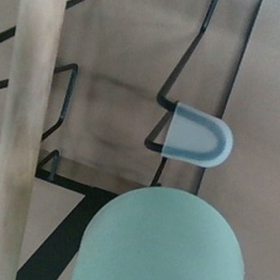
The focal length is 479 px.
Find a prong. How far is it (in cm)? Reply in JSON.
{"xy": [198, 136], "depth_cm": 17.7}
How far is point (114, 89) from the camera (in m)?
0.328
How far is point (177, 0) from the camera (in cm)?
29.9
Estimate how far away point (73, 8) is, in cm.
31.0
